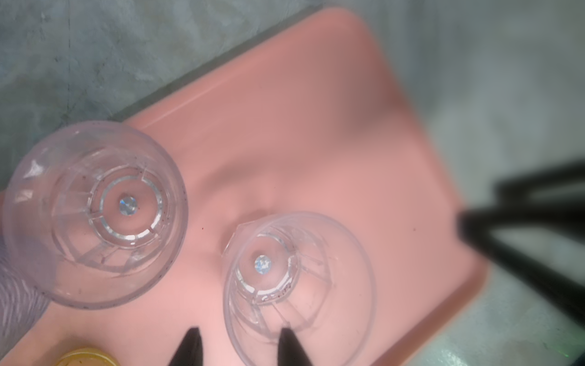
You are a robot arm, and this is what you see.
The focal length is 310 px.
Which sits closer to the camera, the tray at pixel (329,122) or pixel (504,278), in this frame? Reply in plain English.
When the tray at pixel (329,122) and pixel (504,278) are compared by distance to the camera, the closer is the tray at pixel (329,122).
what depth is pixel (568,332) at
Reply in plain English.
The distance between the camera and pixel (568,332) comes out to 35.3 centimeters.
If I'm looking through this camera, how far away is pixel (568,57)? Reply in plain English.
The camera is separated from pixel (568,57) by 37.2 centimeters.
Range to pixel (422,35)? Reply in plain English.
The scene depth at pixel (422,35) is 31.5 centimeters.
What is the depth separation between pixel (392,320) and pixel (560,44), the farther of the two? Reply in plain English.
The additional distance from the camera to pixel (560,44), beyond pixel (392,320), is 8.1 centimeters.
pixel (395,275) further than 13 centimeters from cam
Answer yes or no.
Yes
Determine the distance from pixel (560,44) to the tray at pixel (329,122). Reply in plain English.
The vector from pixel (560,44) to the tray at pixel (329,122) has a length of 27.7 centimeters.
